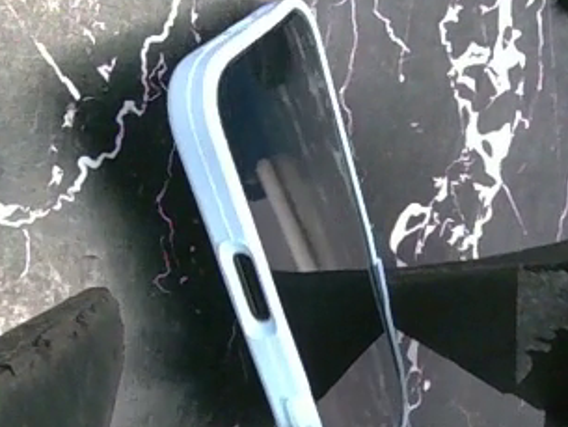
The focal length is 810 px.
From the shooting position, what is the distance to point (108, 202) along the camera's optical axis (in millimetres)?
216

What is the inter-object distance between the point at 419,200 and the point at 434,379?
74mm

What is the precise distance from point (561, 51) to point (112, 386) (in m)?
0.250

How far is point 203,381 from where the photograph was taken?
0.246 m

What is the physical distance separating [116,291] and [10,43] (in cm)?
6.9

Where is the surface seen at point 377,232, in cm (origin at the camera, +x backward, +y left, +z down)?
(-27.8, -3.3, 0.6)

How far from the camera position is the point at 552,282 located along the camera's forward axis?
24.3cm

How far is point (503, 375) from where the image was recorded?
265 millimetres

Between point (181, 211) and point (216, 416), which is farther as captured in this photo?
point (216, 416)

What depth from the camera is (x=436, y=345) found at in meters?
0.268

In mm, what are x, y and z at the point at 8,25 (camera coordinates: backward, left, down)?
(-192, 63, -43)

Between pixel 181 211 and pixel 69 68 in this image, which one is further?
pixel 181 211

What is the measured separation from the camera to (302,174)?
0.248m

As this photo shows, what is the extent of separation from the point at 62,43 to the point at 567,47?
0.707ft

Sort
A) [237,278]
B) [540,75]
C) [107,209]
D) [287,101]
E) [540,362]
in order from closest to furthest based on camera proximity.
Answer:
1. [237,278]
2. [107,209]
3. [287,101]
4. [540,362]
5. [540,75]

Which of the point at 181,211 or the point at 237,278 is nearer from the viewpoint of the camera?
the point at 237,278

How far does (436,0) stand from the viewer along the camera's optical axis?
27.6 cm

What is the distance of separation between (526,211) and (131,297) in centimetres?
17.9

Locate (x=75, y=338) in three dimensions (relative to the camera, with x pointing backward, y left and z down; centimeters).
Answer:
(-12.8, 3.2, 1.9)

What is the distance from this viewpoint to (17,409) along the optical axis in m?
0.108

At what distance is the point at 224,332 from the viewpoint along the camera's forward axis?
0.247m

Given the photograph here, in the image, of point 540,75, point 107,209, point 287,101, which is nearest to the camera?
point 107,209
